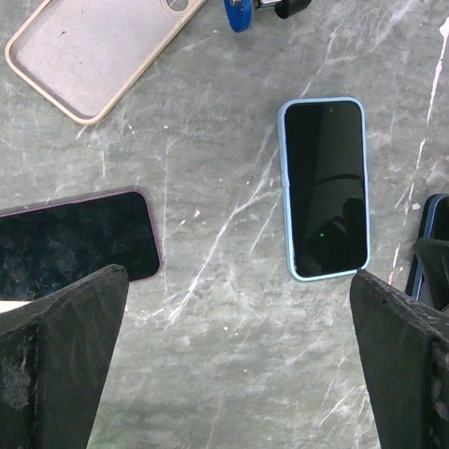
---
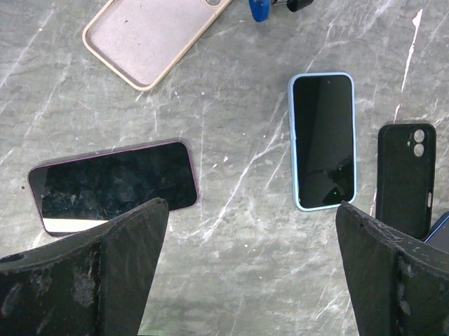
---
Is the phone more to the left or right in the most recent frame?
Right.
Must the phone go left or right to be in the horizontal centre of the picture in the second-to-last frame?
Left.
